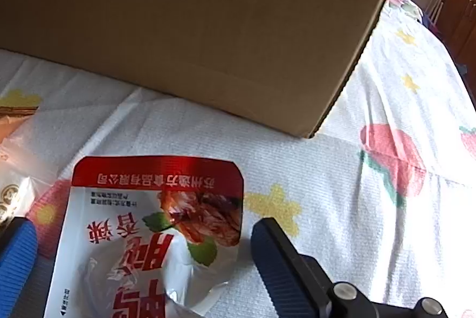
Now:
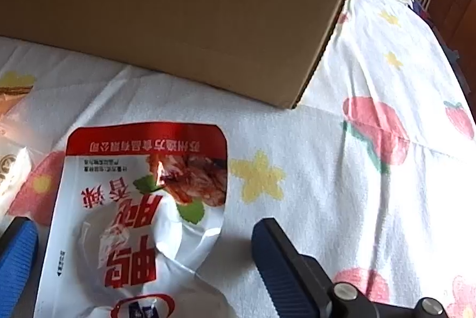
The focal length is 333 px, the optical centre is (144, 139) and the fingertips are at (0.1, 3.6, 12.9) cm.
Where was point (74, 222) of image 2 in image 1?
[79, 258]
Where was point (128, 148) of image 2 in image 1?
[138, 182]
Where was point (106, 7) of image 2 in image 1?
[119, 26]
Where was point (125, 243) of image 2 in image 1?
[133, 287]
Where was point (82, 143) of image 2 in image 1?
[89, 174]
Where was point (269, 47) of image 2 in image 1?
[292, 75]
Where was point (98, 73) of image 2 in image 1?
[108, 95]
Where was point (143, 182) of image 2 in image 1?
[154, 219]
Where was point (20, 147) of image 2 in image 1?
[23, 175]
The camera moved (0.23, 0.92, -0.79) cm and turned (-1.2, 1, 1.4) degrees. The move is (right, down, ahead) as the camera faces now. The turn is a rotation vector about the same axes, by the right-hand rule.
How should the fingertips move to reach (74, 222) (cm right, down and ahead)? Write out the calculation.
Match in image 1: (79, 258)
Lens distortion: too large to triangulate
Estimated depth: about 11.1 cm
Right of the camera = (x - centre x) * depth / focal length = (74 - 144) * 11.1 / 333 = -2.3 cm
Down from the camera = (y - centre y) * depth / focal length = (222 - 139) * 11.1 / 333 = 2.8 cm
Offset = (right, down, depth) - fingertips = (-2.3, 2.8, 11.1) - (0.1, 3.6, 12.9) = (-2.4, -0.8, -1.8) cm
Would closing now pinch that exact spot? maybe
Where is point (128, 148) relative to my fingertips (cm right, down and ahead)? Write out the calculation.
Match in image 1: (138, 182)
Lens distortion: small
Corrected for the turn = (138, 182) rotated by (1.2, -1, -1.4) degrees = (133, 175)
Disparity in y = 175 - 148 = 27 px
Pixels from centre = 175 - 139 = 36 px
Depth = (focal length * move down - pixels from centre * move ahead) / disparity = (333 * 0.92 - 36 * (-0.79)) / 27 = (306.36 - (-28.44)) / 27 = 334.8 / 27 = 12.4 cm
Right of the camera = (x - centre x) * depth / focal length = (128 - 144) * 12.4 / 333 = -0.6 cm
Down from the camera = (y - centre y) * depth / focal length = (148 - 139) * 12.4 / 333 = 0.3 cm
Offset = (right, down, depth) - fingertips = (-0.6, 0.3, 12.4) - (0.1, 3.6, 12.9) = (-0.7, -3.3, -0.5) cm
Would closing now pinch that exact spot? no
